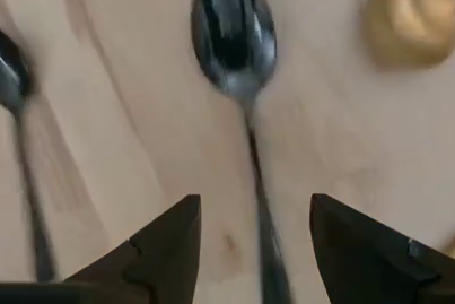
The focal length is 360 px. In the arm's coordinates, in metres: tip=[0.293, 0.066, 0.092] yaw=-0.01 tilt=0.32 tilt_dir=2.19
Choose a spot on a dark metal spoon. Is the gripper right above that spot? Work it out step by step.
Dark metal spoon: pixel (241, 75)
Going straight down, the gripper lands at: (271, 159)
Error right in the image ≈ -0.015 m
Error up in the image ≈ 0.047 m
Image right, in the arm's axes = (cos(yaw), sin(yaw)) = (cos(-0.01), sin(-0.01)) = (1.000, -0.010)
Image up, in the arm's axes = (-sin(yaw), cos(yaw)) = (0.010, 1.000)
Move = error right × image right + error up × image up = -0.015 × (1.000, -0.010) + 0.047 × (0.010, 1.000) = (-0.015, 0.047) m
New position = tip + move = (0.293, 0.066) + (-0.015, 0.047) = (0.278, 0.113) m
Distance to move = √((-0.015)² + 0.047²) = 0.049 m
Lined up (within 0.02 m)? 0.049 ≥ 0.02, so no
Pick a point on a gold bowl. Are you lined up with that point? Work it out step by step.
Gold bowl: pixel (412, 18)
Going straight down, the gripper lands at: (271, 159)
Error right in the image ≈ 0.064 m
Error up in the image ≈ 0.071 m
Image right, in the arm's axes = (cos(yaw), sin(yaw)) = (cos(-0.01), sin(-0.01)) = (1.000, -0.010)
Image up, in the arm's axes = (-sin(yaw), cos(yaw)) = (0.010, 1.000)
Move = error right × image right + error up × image up = 0.064 × (1.000, -0.010) + 0.071 × (0.010, 1.000) = (0.065, 0.070) m
New position = tip + move = (0.293, 0.066) + (0.065, 0.070) = (0.358, 0.136) m
Distance to move = √(0.065² + 0.070²) = 0.096 m
Lined up (within 0.02 m)? 0.096 ≥ 0.02, so no
